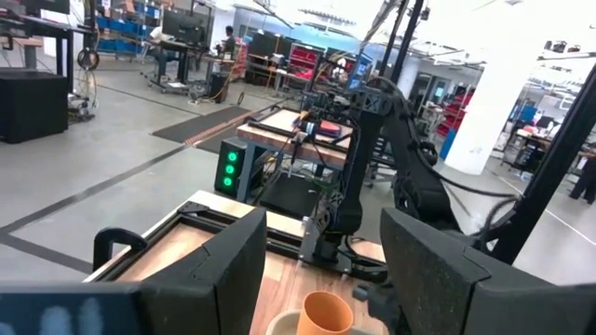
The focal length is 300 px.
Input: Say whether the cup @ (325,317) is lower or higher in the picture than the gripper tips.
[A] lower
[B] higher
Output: [A]
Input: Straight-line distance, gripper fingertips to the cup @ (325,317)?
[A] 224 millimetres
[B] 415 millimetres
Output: [B]
